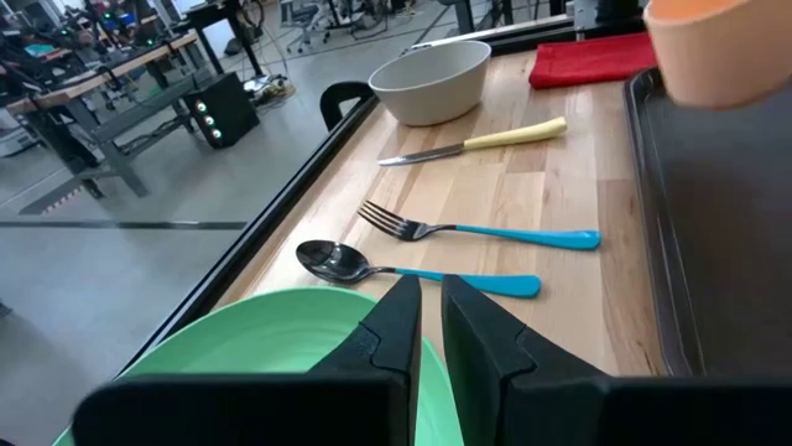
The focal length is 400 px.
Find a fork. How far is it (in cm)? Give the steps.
Location: (408, 229)
Opposite edges: (362, 217), (594, 248)
Size in the image = √((594 − 362)² + (248 − 217)²) = 234 px
Actual size ≈ 20.6 cm
Distance from the camera = focal length × actual size / size in the image = 400 × 20.6 / 234 = 35.2 cm
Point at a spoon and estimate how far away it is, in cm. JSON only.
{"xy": [331, 259], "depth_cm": 33.3}
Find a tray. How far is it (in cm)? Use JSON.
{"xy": [713, 155], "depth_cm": 32.5}
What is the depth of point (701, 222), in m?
0.27
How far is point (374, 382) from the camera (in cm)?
3.6
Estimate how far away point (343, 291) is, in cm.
26.3
